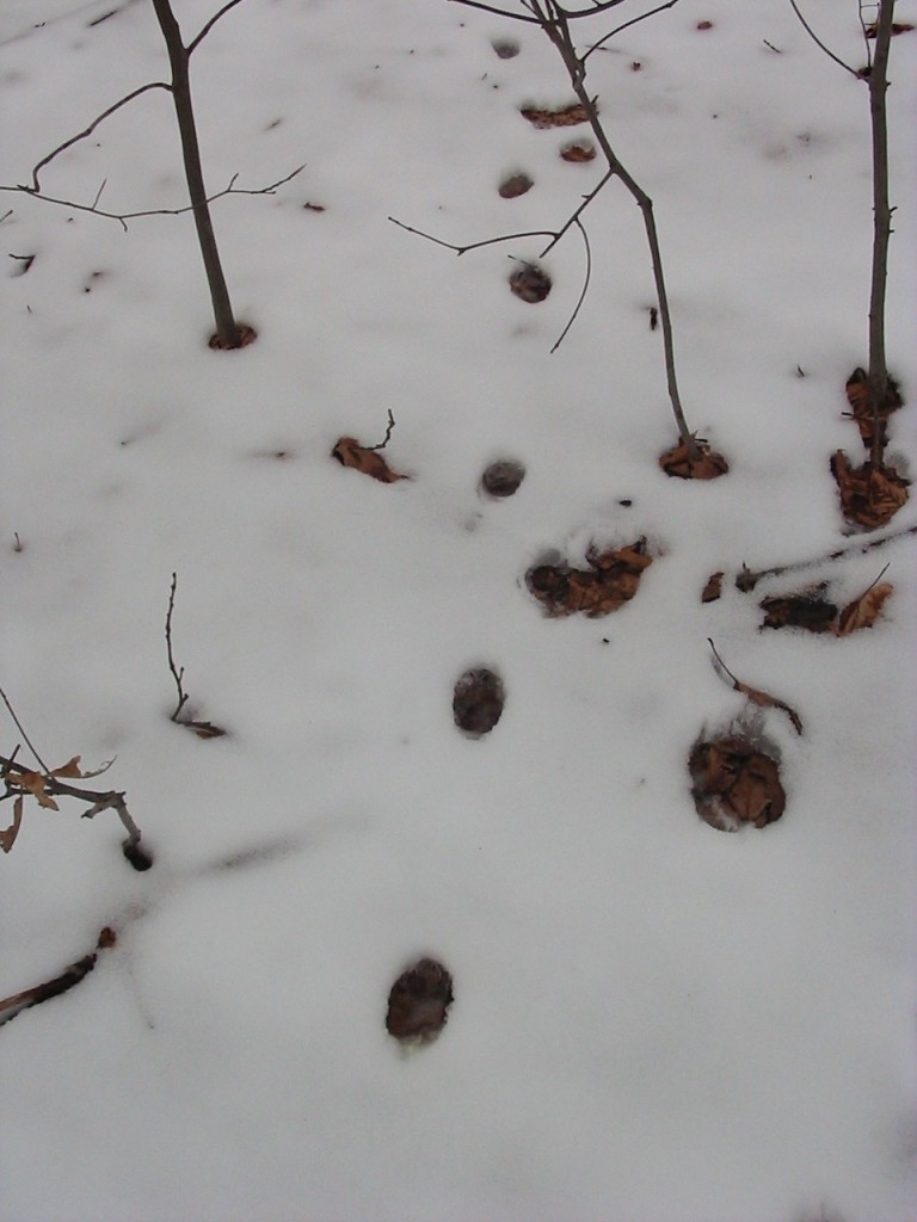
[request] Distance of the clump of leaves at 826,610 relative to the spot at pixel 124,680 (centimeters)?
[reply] 86.9 centimeters.
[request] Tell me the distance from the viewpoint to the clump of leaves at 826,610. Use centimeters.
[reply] 134.6 centimeters.
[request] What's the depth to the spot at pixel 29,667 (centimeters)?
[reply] 139.8 centimeters.
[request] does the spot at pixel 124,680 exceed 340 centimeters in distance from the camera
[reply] No.
